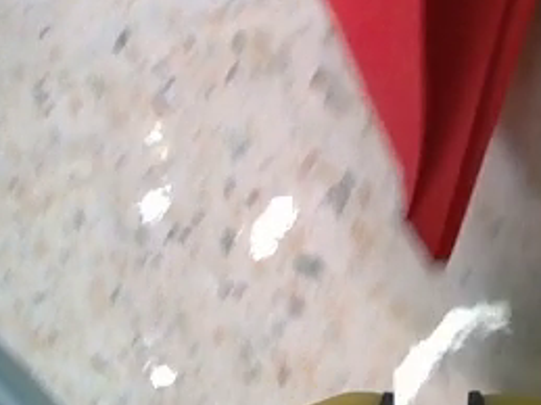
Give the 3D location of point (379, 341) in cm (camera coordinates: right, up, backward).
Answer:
(1.5, -1.9, -11.1)

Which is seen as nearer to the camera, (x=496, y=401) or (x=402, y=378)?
(x=496, y=401)

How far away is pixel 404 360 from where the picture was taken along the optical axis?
0.357 ft

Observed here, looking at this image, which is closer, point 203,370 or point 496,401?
point 496,401

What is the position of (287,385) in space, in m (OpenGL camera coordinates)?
(0.003, -0.029, -0.134)

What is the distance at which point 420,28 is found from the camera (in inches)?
2.97

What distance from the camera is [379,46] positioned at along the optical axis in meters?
0.082

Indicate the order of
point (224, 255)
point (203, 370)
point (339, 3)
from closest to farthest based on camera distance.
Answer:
point (339, 3), point (224, 255), point (203, 370)

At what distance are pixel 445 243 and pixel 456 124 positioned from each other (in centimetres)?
1.4

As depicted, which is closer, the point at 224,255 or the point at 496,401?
the point at 496,401

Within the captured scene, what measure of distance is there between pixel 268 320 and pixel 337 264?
0.023 m

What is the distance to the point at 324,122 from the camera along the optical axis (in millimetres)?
101

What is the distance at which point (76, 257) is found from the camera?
17.4 centimetres

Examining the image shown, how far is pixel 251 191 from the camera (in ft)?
0.391

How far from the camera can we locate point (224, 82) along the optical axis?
113 mm

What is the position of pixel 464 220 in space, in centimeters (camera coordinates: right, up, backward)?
(2.2, -0.2, -9.0)

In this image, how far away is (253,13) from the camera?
103 mm

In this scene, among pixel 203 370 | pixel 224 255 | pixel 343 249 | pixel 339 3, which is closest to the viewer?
pixel 339 3

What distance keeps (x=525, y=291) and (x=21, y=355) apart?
0.542 feet

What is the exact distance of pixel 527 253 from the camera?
0.085 m

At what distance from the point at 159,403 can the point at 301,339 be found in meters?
0.058

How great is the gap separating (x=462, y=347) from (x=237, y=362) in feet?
0.172
